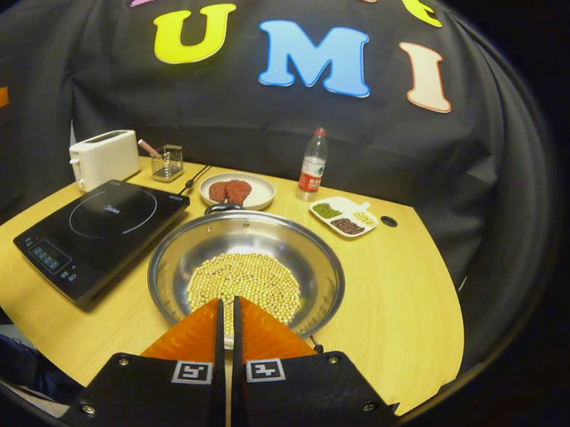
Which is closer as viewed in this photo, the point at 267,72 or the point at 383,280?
the point at 383,280

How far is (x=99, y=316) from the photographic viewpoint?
0.659 ft

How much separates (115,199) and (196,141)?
43.0 centimetres

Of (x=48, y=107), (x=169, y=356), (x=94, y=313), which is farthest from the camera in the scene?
(x=48, y=107)

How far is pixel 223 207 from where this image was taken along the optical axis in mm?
426

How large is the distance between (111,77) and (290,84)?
0.729 metres

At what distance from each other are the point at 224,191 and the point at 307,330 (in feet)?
1.455

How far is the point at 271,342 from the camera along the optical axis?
0.304ft

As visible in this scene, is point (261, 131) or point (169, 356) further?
point (261, 131)

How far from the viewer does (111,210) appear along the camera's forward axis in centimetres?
34.8

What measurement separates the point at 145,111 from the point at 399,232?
97.9cm

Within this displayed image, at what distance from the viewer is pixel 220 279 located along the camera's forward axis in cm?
32.5

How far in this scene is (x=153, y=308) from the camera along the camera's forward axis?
25.2cm

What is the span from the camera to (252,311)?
12.4cm

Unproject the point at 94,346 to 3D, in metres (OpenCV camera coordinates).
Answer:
(-0.225, 0.206, 0.160)

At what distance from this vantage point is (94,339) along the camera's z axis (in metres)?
0.168

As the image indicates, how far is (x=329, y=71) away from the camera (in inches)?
21.85

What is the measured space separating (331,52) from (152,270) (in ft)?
2.572

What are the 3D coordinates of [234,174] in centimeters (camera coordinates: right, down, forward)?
(-14.9, -13.4, 65.6)

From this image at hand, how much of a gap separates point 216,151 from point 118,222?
0.495m

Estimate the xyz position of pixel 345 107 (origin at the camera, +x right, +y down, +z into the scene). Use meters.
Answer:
(0.212, -0.363, 0.612)

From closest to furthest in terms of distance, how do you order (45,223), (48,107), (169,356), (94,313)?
1. (169,356)
2. (94,313)
3. (45,223)
4. (48,107)

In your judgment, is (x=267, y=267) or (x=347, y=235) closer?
(x=267, y=267)
